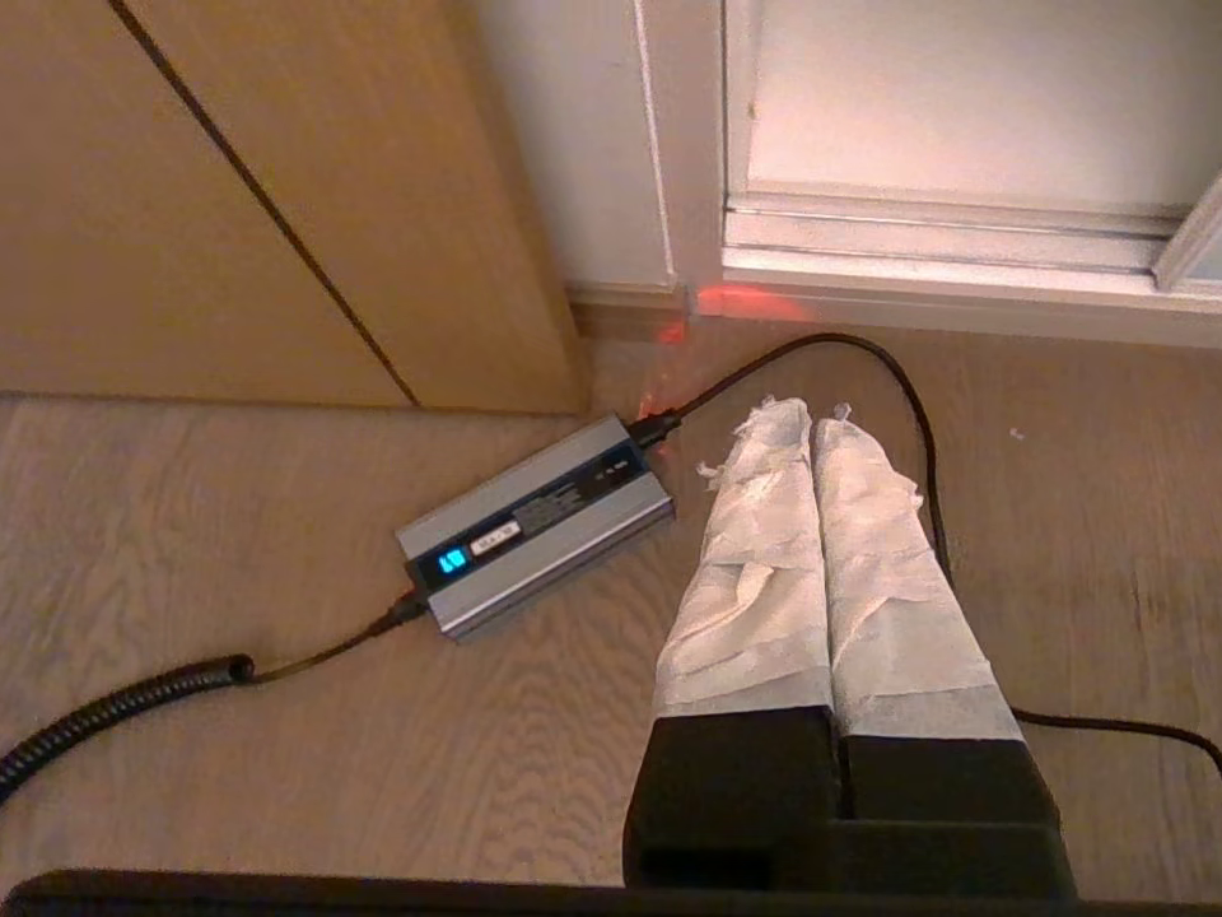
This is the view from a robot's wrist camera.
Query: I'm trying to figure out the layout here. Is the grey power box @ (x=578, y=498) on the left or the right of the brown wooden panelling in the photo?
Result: Right.
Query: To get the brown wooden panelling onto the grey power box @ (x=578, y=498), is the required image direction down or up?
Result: Down.
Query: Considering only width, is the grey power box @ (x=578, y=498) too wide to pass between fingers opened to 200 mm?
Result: No.
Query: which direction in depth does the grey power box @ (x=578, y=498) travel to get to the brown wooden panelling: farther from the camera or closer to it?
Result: Closer.
